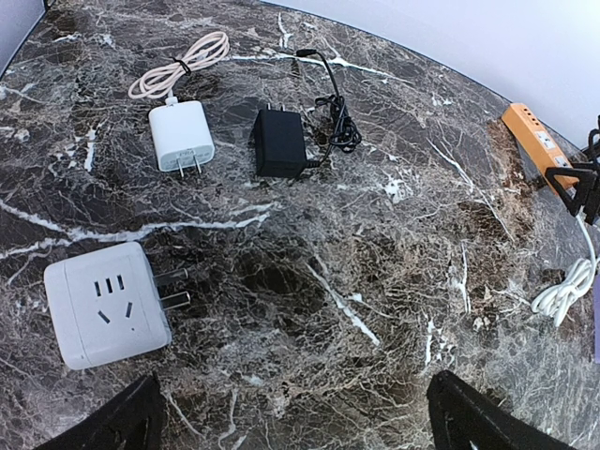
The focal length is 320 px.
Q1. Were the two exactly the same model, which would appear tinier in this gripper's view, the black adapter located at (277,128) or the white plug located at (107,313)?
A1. the black adapter

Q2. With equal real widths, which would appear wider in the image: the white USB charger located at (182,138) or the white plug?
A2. the white plug

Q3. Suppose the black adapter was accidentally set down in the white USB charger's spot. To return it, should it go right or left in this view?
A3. right

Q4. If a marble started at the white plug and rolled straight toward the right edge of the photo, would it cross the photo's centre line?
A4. yes

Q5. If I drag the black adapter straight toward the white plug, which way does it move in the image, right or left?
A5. left

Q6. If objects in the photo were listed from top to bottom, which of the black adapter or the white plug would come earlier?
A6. the black adapter

